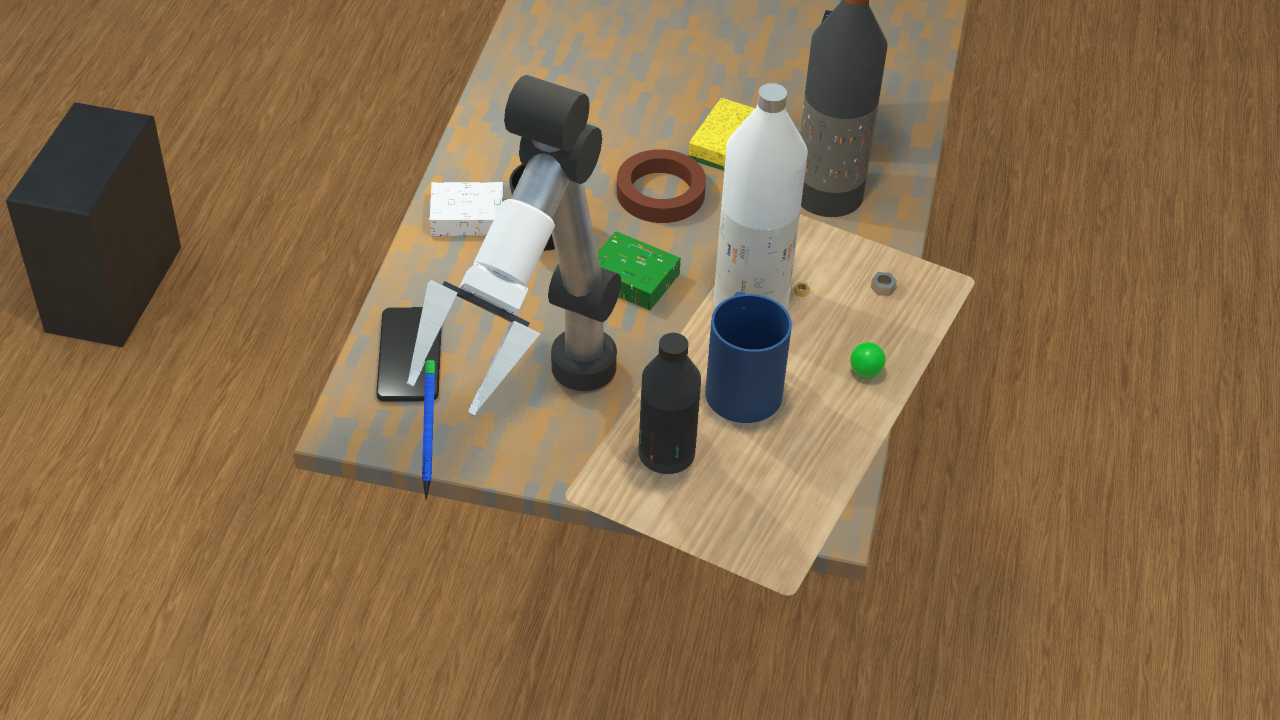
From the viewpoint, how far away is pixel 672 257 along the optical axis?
2.166 m

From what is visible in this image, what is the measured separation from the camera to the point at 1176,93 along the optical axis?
373.4 cm

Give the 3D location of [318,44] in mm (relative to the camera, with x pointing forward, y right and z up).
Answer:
(3758, -656, 644)

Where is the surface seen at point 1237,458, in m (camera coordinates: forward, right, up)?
(3.070, 0.996, -0.164)

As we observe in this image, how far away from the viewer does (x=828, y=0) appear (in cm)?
257.2

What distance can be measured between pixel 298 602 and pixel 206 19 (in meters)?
1.509

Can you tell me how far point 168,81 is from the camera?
3.662 m

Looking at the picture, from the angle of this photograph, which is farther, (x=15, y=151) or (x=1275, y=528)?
(x=15, y=151)

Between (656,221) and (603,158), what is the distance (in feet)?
0.443

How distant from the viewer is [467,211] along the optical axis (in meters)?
2.212

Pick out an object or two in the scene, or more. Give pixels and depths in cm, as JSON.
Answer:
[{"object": "box", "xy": [464, 207], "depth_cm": 221.6}]

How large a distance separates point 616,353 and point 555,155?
1.247 feet

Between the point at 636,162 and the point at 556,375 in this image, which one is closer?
the point at 556,375

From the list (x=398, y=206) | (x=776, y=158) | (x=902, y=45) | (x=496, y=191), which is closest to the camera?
(x=776, y=158)

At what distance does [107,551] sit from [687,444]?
4.223ft

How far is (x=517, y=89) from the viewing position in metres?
1.693

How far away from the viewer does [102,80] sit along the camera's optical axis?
12.002ft

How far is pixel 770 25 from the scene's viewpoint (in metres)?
2.529
